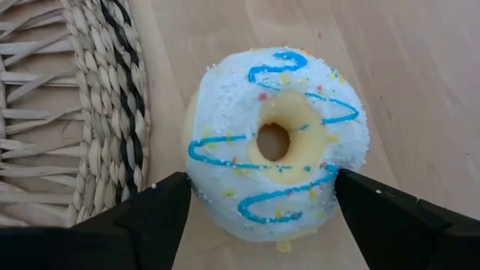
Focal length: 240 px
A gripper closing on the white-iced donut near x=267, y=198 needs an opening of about 6.4 cm.
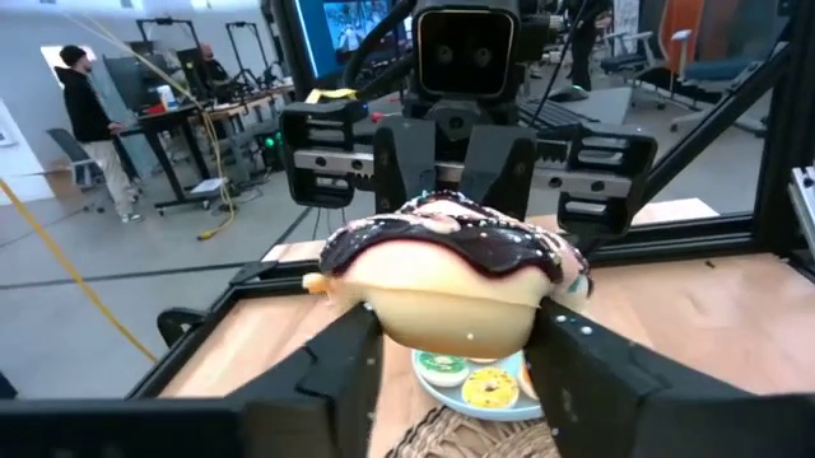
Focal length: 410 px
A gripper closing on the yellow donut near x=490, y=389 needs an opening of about 4.6 cm.
